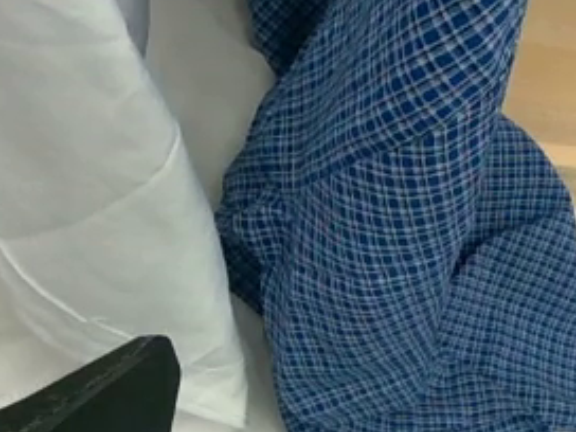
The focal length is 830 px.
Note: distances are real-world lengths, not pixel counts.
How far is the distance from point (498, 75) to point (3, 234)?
0.177 meters

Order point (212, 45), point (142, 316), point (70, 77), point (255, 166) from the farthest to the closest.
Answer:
1. point (212, 45)
2. point (255, 166)
3. point (142, 316)
4. point (70, 77)

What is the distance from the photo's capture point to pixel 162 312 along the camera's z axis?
0.330m

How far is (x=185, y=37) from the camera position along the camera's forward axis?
0.495 metres

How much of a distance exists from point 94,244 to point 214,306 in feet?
0.211

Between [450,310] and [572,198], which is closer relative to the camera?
[450,310]

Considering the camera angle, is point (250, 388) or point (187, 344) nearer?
point (187, 344)

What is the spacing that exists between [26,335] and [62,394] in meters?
0.343

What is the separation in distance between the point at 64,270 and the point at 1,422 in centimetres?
20.9

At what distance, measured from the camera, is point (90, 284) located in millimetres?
316

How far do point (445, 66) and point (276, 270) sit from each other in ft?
0.515

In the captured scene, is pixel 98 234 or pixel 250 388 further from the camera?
pixel 250 388

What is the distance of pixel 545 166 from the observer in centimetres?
48.0

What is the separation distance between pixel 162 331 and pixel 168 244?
5.9cm

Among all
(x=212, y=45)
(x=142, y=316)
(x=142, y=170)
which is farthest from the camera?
(x=212, y=45)

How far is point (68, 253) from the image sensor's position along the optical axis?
0.300m

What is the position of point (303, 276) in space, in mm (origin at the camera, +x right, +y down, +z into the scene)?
(7, 24, 331)

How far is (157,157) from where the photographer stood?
258 mm

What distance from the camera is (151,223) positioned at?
0.929 ft

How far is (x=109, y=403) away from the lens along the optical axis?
122mm

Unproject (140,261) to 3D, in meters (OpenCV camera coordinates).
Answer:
(-0.051, 0.016, 0.300)

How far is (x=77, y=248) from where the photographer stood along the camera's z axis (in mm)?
297

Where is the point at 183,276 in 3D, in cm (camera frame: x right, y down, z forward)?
(-3.8, 2.2, 31.3)
